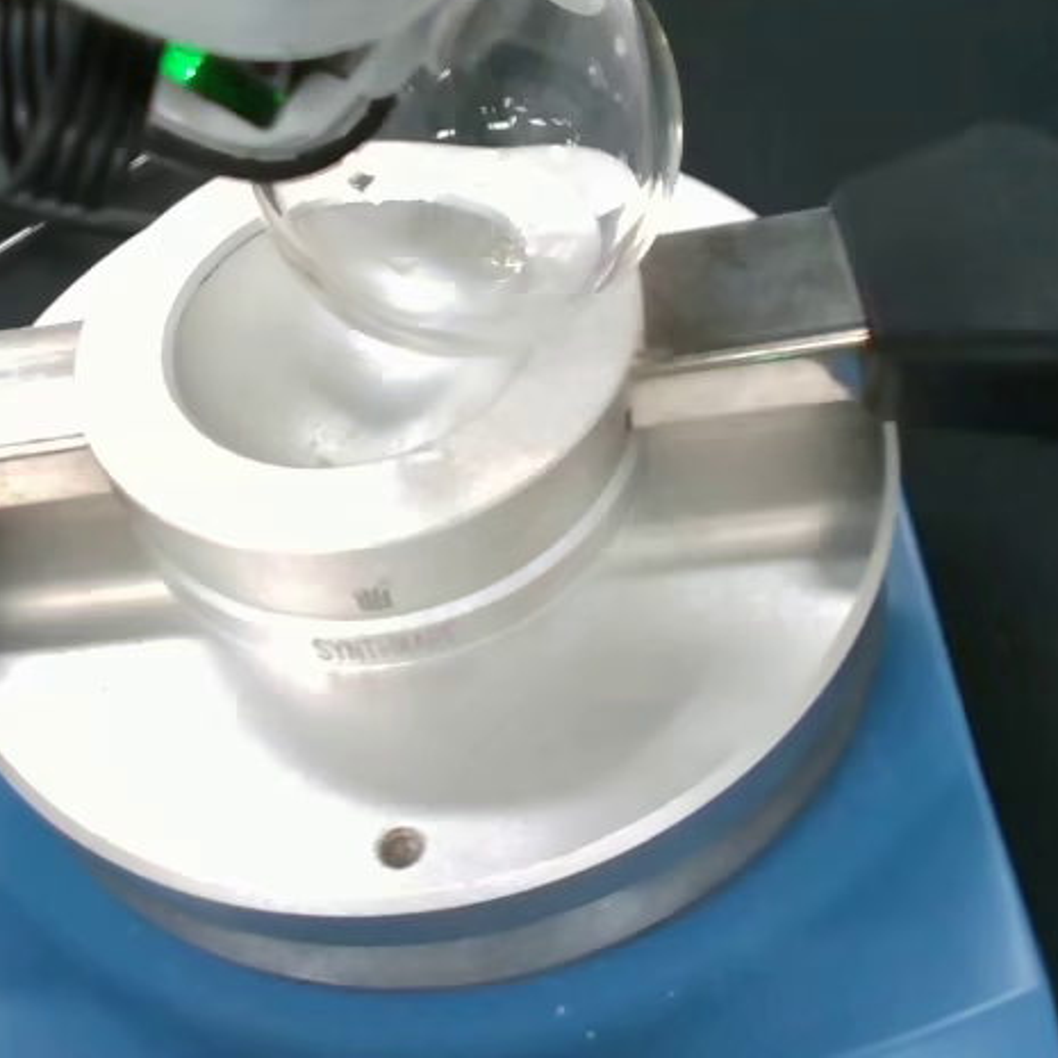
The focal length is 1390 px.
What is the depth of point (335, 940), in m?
0.178
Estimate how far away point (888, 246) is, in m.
0.185
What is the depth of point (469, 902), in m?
0.169
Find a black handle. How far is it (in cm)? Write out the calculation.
Location: (977, 240)
Opposite edges: (953, 139), (1011, 432)
Span in the image = √((1011 - 953)² + (432 - 139)²) = 299 px
True span ≈ 4.2 cm
Distance from the camera = focal length · true span / span in the image = 1390 · 4.2 / 299 = 19.5 cm
